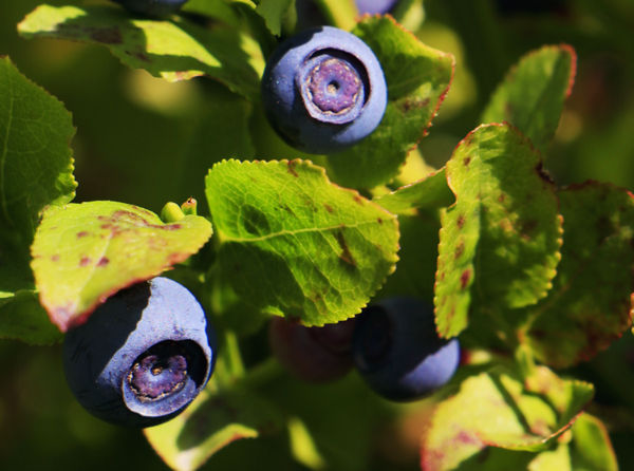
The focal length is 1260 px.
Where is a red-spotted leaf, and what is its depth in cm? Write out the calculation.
Location: (496, 228)
Edges: (460, 332), (510, 127)
Apparent size = sqrt((510 - 460)^2 + (332 - 127)^2) = 211 px
Physical size: about 1.2 cm
Distance from the camera = focal length * physical size / apparent size = 1260 * 1.2 / 211 = 7.2 cm
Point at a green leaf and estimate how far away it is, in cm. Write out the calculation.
Location: (157, 43)
Edges: (26, 16), (263, 69)
Apparent size = sqrt((263 - 26)^2 + (69 - 16)^2) = 243 px
Physical size: about 1.4 cm
Distance from the camera = focal length * physical size / apparent size = 1260 * 1.4 / 243 = 7.3 cm
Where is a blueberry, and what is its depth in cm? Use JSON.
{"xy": [141, 354], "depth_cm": 6.4}
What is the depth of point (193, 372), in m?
0.067
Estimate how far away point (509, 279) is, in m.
0.073
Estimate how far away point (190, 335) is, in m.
0.065
